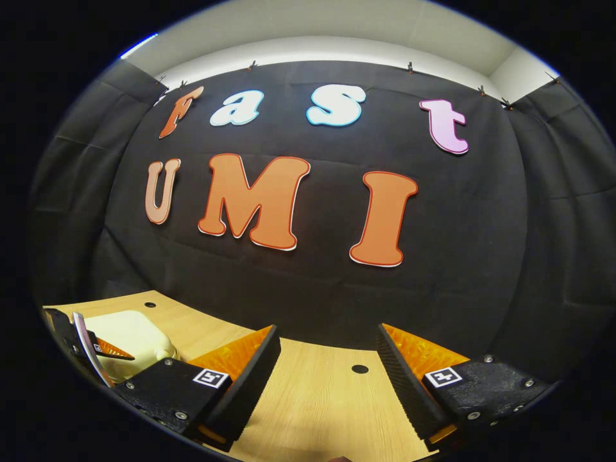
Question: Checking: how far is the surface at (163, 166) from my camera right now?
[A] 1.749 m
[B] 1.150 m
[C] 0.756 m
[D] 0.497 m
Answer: C

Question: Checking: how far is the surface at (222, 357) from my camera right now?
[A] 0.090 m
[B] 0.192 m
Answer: A

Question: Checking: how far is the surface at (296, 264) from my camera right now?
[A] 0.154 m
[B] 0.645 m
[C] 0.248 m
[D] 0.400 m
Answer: B

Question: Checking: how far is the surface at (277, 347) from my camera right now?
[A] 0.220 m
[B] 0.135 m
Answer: B

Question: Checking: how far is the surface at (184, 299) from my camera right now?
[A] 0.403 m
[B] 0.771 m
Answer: B

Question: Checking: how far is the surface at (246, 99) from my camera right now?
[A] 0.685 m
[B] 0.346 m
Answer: A

